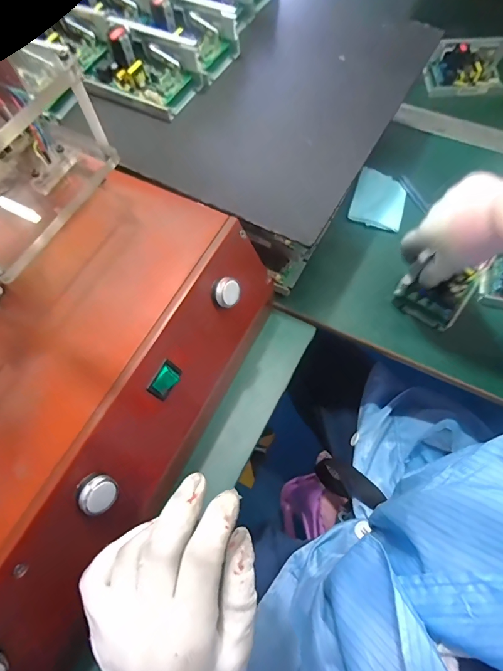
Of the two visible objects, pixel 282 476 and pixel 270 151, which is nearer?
pixel 270 151

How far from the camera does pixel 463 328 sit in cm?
46.3

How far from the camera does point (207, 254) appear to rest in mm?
332

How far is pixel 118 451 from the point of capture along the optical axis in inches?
11.69

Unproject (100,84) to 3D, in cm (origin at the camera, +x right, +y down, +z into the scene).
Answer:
(-18.7, -30.9, 45.2)

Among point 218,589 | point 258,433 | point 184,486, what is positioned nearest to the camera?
point 218,589

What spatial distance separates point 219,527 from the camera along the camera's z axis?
219 millimetres

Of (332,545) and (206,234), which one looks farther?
(332,545)

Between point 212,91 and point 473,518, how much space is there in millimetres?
529

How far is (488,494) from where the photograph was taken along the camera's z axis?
0.245 metres

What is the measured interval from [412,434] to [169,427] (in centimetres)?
35.4

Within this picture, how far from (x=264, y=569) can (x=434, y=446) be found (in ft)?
0.937

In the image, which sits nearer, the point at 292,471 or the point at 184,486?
the point at 184,486

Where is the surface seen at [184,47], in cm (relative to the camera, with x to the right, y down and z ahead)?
(-8.0, -34.0, 43.3)

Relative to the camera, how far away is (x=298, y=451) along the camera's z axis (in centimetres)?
114.3

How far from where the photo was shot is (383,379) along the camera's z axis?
62.6 cm

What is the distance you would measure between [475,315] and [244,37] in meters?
0.490

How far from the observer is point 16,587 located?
0.321 metres

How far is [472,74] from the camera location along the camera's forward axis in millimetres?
630

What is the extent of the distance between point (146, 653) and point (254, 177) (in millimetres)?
425

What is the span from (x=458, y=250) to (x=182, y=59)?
0.391 meters

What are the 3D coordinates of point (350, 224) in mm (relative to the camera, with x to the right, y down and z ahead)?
(143, -160, 529)

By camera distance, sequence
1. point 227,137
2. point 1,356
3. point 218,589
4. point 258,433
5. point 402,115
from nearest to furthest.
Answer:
point 218,589
point 1,356
point 258,433
point 227,137
point 402,115
